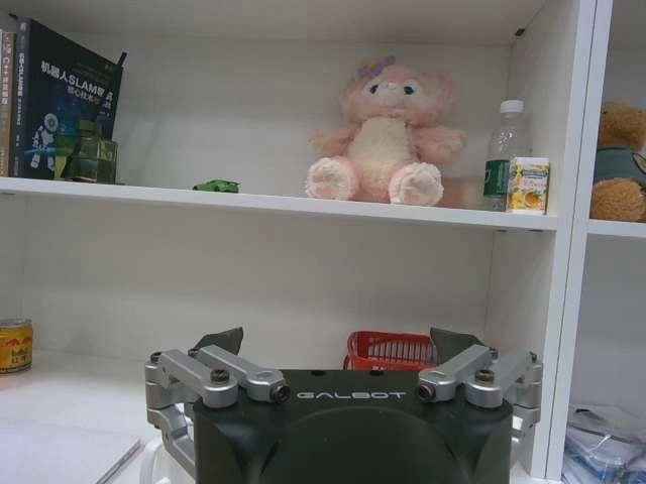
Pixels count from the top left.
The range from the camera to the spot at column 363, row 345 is 747mm.
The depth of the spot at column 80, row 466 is 452mm.
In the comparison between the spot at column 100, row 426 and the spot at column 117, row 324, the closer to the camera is the spot at column 100, row 426.
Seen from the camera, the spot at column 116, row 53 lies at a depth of 798mm.
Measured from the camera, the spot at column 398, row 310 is 762mm away.
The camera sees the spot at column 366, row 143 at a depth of 632mm.
